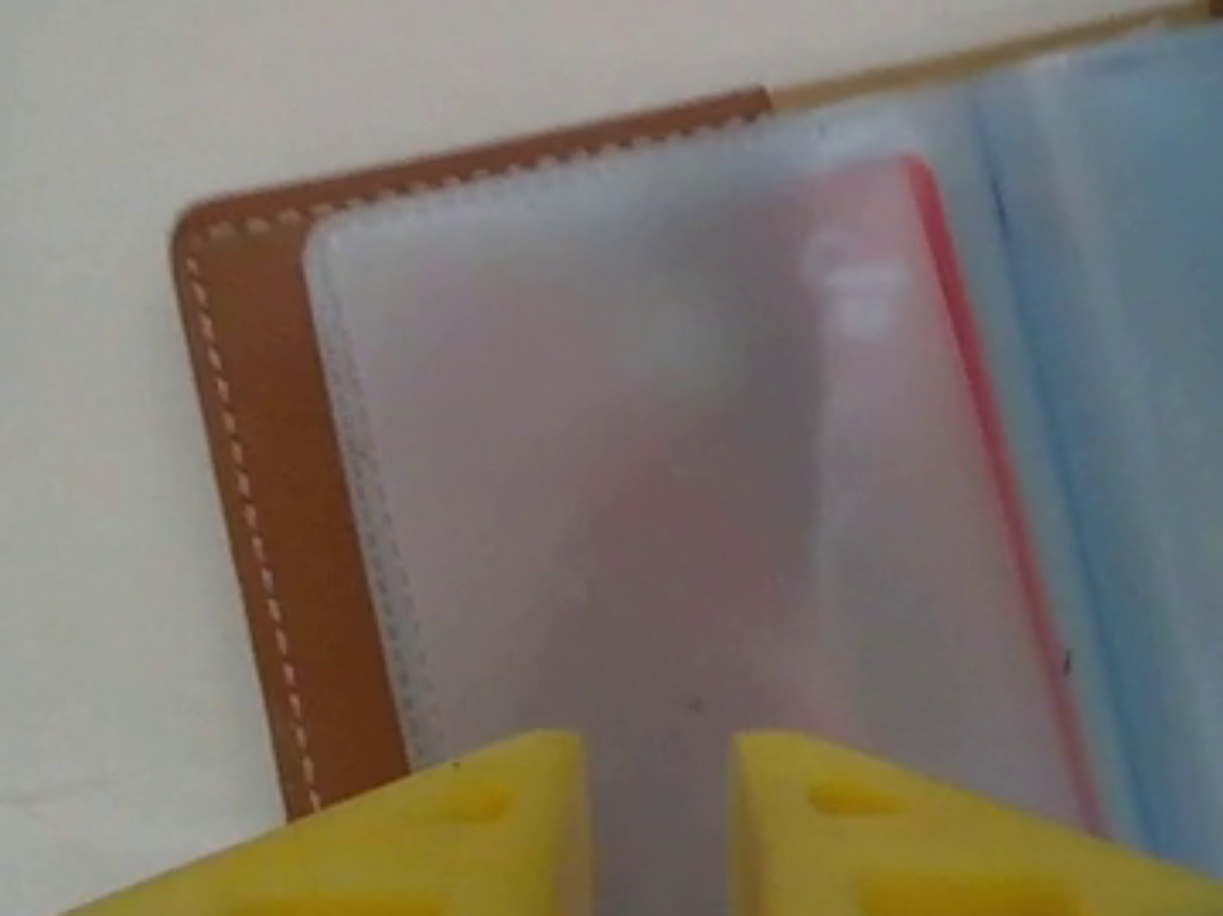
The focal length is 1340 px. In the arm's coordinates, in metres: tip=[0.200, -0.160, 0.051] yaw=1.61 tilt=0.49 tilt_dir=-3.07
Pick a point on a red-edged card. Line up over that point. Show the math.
Red-edged card: at (1006, 475)
Spot straight below the gripper: (667, 671)
Gap right in the picture ≈ 0.033 m
Gap up in the picture ≈ 0.019 m
Picture right, in the arm's axes = (cos(yaw), sin(yaw)) = (cos(1.61), sin(1.61)) = (-0.039, 0.999)
Picture up, in the arm's axes = (-sin(yaw), cos(yaw)) = (-0.999, -0.039)
Move = gap right × picture right + gap up × picture up = 0.033 × (-0.039, 0.999) + 0.019 × (-0.999, -0.039) = (-0.020, 0.032) m
Goal = tip + move = (0.200, -0.160) + (-0.020, 0.032) = (0.180, -0.128) m
Distance to move = √((-0.020)² + 0.032²) = 0.038 m
Lined up to begin with (within 0.02 m)? 0.038 ≥ 0.02, so no
